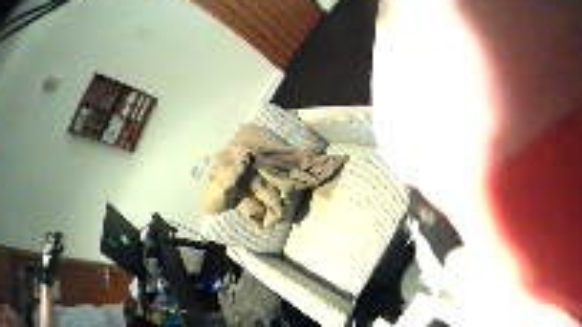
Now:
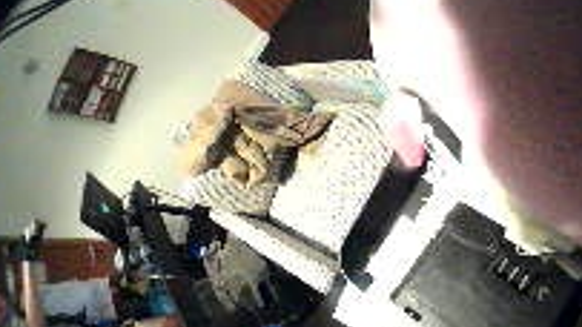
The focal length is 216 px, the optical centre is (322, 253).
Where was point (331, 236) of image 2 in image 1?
[343, 276]
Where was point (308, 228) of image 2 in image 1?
[321, 268]
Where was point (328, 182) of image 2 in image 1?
[341, 223]
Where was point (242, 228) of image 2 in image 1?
[256, 266]
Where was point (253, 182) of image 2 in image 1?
[269, 223]
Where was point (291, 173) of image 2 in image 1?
[305, 214]
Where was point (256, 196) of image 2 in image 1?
[271, 236]
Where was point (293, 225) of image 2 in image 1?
[307, 264]
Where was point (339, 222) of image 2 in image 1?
[351, 262]
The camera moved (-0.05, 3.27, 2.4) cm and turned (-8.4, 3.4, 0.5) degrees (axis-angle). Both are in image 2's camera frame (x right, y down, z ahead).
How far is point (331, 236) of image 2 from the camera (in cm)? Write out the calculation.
In image 1: (343, 276)
Lens distortion: small
Without the rotation = (343, 276) rotated by (8.4, -3.4, -0.5) degrees = (330, 244)
Parallax in y = 244 - 236 = 8 px, too small to triangulate
Depth by eye ~ 83.3 cm
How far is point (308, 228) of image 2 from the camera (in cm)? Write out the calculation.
In image 1: (321, 268)
Lens distortion: small
Without the rotation = (321, 268) rotated by (8.4, -3.4, -0.5) degrees = (308, 236)
Parallax in y = 236 - 228 = 8 px, too small to triangulate
Depth by eye ~ 88.8 cm
